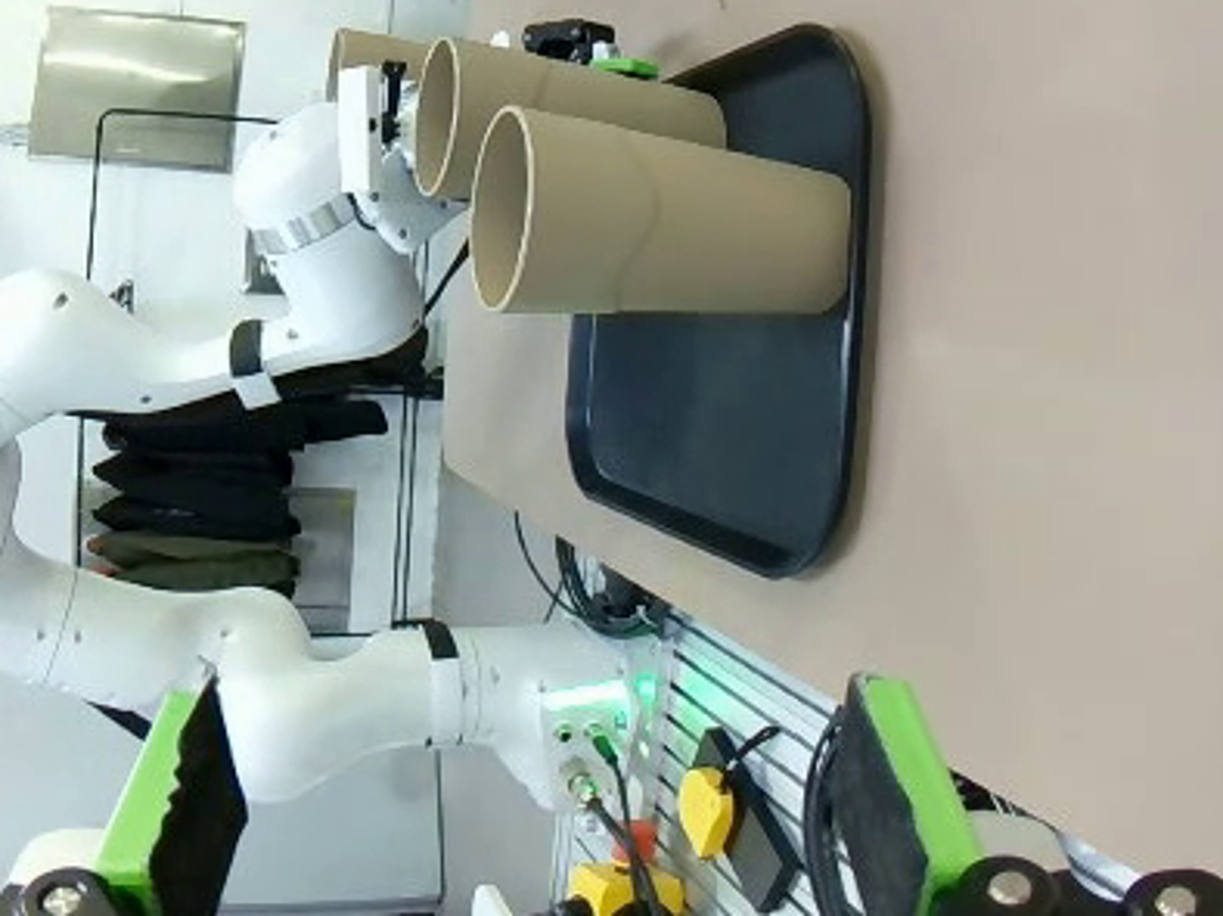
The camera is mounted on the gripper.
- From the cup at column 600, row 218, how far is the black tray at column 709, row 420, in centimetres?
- 21.4 centimetres
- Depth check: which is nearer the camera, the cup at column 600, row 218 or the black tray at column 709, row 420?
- the cup
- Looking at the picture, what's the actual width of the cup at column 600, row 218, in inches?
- 2.9 inches
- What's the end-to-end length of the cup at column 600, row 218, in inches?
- 6.6 inches
